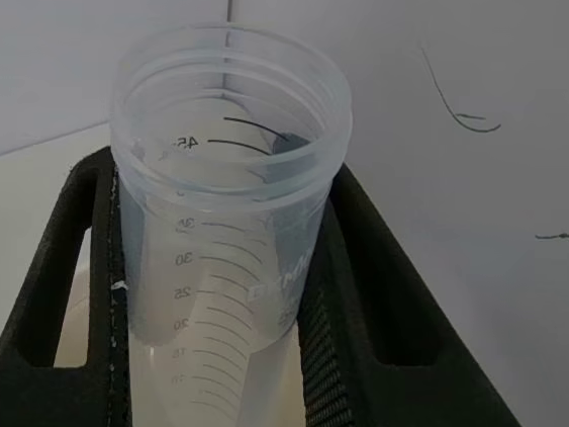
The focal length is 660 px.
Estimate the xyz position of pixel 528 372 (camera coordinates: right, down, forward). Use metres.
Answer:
(0.067, 0.045, 0.206)

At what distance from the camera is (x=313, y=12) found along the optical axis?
241 millimetres

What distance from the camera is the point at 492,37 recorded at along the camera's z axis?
0.573 feet

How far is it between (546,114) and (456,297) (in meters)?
0.075

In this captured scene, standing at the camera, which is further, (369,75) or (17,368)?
(369,75)

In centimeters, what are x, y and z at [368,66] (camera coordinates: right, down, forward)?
(2.6, -4.8, 22.4)

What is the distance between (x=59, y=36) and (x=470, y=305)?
18.6cm

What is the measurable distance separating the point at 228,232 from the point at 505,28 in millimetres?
107

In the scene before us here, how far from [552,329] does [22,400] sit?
155 millimetres

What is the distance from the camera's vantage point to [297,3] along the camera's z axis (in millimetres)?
248

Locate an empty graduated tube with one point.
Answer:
[230, 154]

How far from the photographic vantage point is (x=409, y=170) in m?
0.223

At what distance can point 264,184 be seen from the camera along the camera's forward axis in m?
0.093

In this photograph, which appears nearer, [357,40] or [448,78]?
[448,78]

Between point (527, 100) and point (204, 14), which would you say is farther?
point (204, 14)

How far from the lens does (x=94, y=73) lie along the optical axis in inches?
11.23

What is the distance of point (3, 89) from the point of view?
26.5cm

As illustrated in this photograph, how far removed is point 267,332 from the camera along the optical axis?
0.112 m
